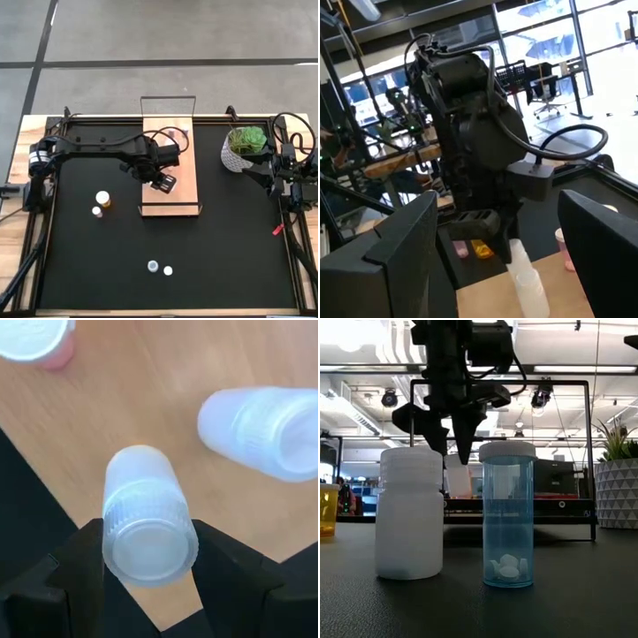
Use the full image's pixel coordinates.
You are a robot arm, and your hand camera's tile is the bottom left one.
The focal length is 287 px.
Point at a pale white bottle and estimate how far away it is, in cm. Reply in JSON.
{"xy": [145, 519], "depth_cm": 8.8}
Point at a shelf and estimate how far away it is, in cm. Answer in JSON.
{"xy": [189, 373], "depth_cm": 14.9}
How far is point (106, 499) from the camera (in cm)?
11.1
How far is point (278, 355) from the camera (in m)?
0.150
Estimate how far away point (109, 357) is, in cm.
14.3
